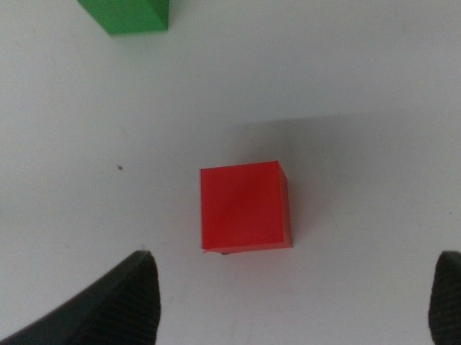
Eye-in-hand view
The jaws are nearer to one of the red cube at pixel [245, 225] and the green cube at pixel [129, 10], namely the red cube.
